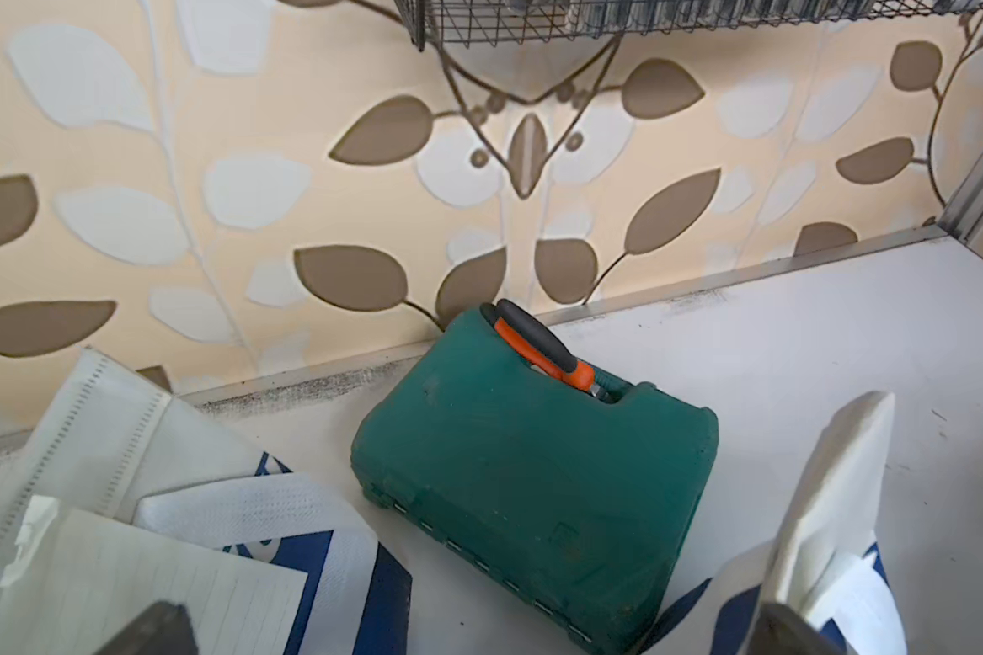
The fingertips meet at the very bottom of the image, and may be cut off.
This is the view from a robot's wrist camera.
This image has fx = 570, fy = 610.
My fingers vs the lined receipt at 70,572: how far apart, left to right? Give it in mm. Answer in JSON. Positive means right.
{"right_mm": -125}
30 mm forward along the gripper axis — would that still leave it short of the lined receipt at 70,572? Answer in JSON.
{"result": true}
